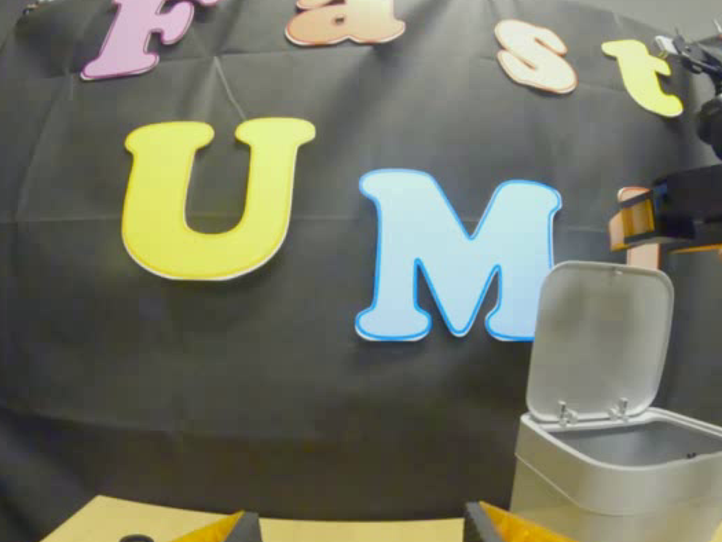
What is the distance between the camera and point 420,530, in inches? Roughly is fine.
I'd say 25 inches.
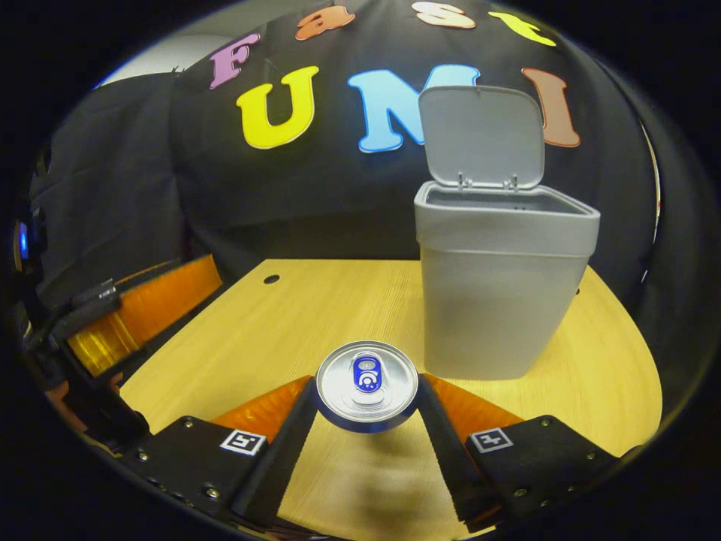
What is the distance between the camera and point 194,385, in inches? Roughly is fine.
I'd say 14 inches.
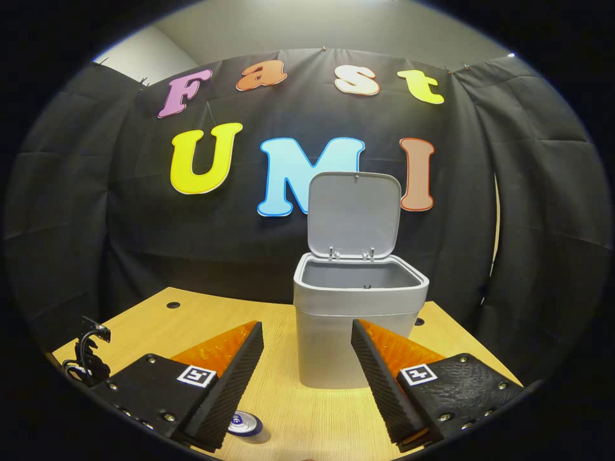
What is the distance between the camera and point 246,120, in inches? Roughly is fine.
I'd say 25 inches.
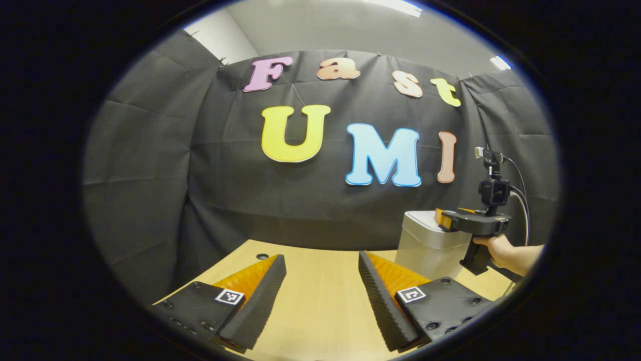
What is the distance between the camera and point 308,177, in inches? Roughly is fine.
I'd say 28 inches.
